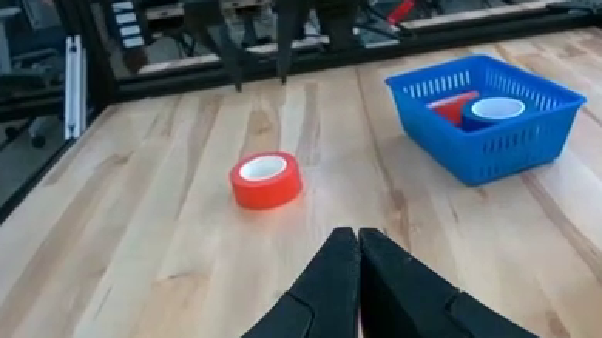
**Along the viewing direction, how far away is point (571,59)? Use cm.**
Maybe 60.9 centimetres.

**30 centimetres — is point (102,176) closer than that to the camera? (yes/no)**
no

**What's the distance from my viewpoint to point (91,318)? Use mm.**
About 356 millimetres.

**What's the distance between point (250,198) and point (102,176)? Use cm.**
The distance is about 20.8 centimetres.

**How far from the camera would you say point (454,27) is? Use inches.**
Its depth is about 29.7 inches.

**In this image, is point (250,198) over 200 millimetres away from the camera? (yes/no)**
yes

